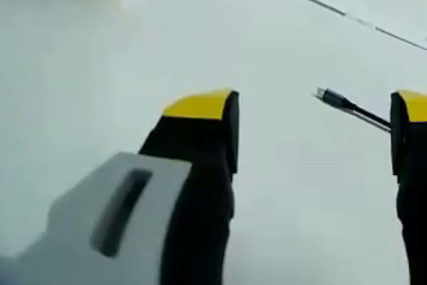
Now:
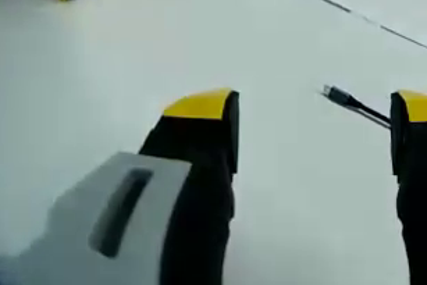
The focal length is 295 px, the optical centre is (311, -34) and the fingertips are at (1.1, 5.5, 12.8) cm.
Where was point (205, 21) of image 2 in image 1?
[201, 28]
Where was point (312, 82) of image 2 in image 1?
[307, 85]
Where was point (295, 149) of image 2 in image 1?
[289, 151]
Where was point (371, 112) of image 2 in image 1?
[367, 114]
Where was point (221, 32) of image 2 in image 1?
[217, 38]
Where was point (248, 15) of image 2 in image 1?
[243, 21]
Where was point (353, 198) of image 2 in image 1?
[348, 199]
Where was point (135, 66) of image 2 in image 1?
[134, 72]
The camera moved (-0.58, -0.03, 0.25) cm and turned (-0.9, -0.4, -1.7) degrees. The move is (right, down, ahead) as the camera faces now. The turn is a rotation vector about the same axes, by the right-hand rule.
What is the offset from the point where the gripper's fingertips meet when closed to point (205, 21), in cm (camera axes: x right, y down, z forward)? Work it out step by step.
In image 1: (201, 28)
Lens distortion: small
With the camera's turn undone = (201, 28) rotated by (0.9, 0.4, 1.7) degrees = (202, 20)
Shift in x = 202 - 205 = -3 px, too small to triangulate
Estimated depth ≈ 31.3 cm
Right of the camera ≈ -12.0 cm
Down from the camera ≈ 6.2 cm
Offset = (right, down, depth) - fingertips = (-12.0, 6.2, 31.3) - (1.1, 5.5, 12.8) = (-13.1, 0.7, 18.5) cm
If I closed now, would that point be between the fingertips? no
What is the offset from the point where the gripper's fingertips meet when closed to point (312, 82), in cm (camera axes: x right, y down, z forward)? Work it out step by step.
In image 1: (307, 85)
Lens distortion: small
With the camera's turn undone = (307, 85) rotated by (0.9, 0.4, 1.7) degrees = (306, 79)
Shift in x = 306 - 312 = -6 px, too small to triangulate
Estimated depth ≈ 25.9 cm
Right of the camera ≈ 0.0 cm
Down from the camera ≈ 10.8 cm
Offset = (right, down, depth) - fingertips = (0.0, 10.8, 25.9) - (1.1, 5.5, 12.8) = (-1.1, 5.3, 13.1) cm
If I closed now, would that point be between the fingertips? no
